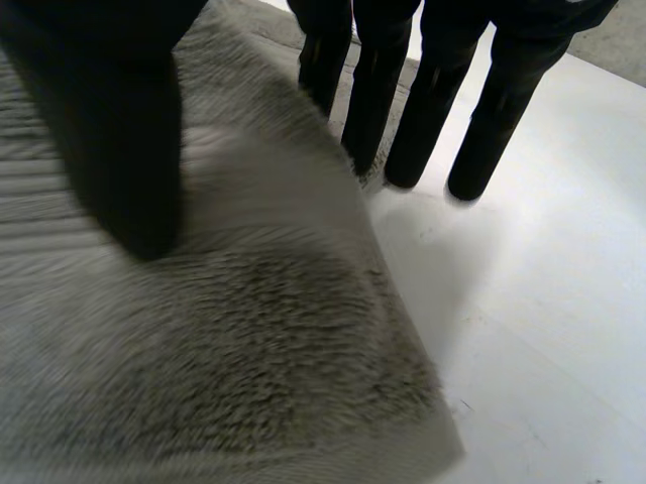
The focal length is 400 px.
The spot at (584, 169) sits two hundred eighty-two millimetres from the camera.
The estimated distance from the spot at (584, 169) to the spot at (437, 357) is two hundred twenty-one millimetres.
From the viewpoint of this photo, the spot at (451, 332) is one hundred fifty-five millimetres away.
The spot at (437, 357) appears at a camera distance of one hundred forty-five millimetres.
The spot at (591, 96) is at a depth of four hundred seventeen millimetres.
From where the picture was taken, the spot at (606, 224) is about two hundred thirty-six millimetres away.
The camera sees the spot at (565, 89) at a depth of four hundred eleven millimetres.
